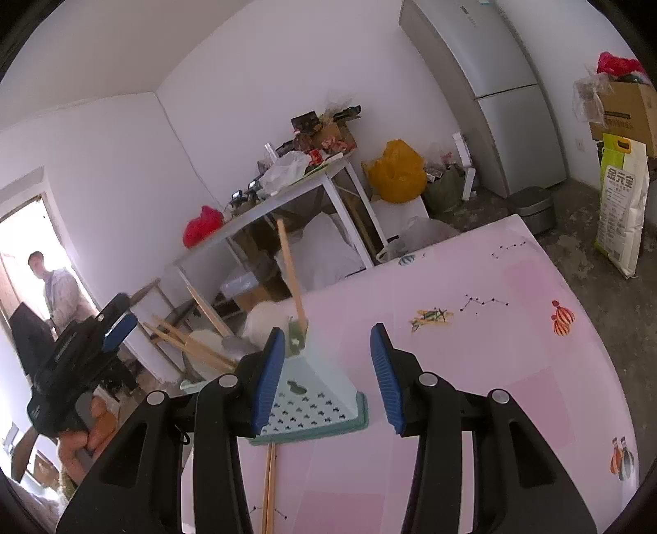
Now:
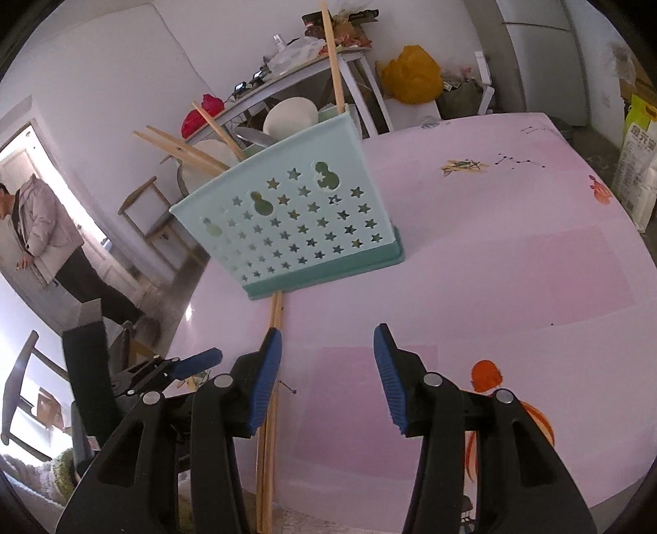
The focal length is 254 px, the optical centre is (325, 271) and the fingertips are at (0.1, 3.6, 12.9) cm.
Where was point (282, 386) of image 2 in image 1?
[276, 513]
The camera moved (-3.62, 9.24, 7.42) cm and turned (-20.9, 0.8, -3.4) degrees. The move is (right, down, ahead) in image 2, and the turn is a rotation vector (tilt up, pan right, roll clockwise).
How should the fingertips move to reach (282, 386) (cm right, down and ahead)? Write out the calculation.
In image 1: (276, 513)
Lens distortion: too large to triangulate
Depth ~ 20.0 cm
Right of the camera ~ -3.7 cm
Down from the camera ~ 10.0 cm
From the fingertips = (right, down, depth) - fingertips = (-3.7, 10.0, 20.0) - (0.1, 3.6, 12.9) = (-3.8, 6.4, 7.1) cm
Between the fingers? no
